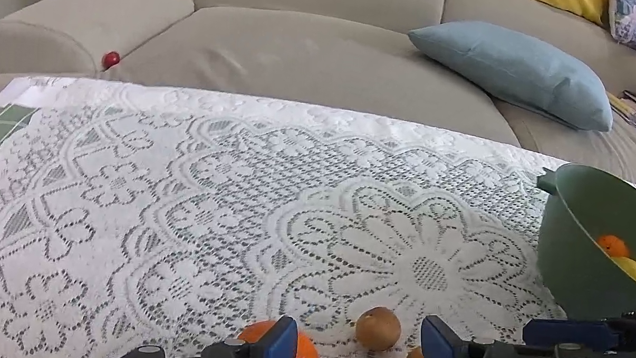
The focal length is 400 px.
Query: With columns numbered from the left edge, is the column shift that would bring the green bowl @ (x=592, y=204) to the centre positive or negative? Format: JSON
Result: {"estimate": "negative"}
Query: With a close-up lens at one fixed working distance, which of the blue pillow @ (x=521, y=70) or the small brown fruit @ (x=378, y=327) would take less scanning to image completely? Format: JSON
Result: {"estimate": "the small brown fruit"}
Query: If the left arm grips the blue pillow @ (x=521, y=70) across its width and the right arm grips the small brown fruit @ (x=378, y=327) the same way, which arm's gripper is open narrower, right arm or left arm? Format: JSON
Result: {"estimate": "right arm"}
